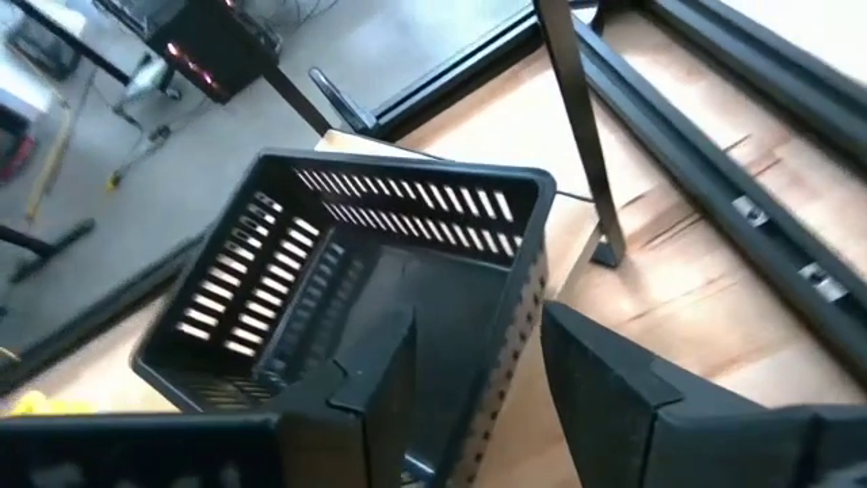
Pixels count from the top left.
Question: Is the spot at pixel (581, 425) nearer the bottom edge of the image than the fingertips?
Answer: Yes.

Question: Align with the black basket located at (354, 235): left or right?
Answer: Left, judging by the image.

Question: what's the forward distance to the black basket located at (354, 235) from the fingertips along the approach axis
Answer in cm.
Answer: That'd be 14.2 cm.

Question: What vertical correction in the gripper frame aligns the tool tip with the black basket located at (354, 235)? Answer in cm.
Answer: You'd move 2.7 cm down.

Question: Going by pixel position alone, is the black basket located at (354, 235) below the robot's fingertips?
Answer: No.

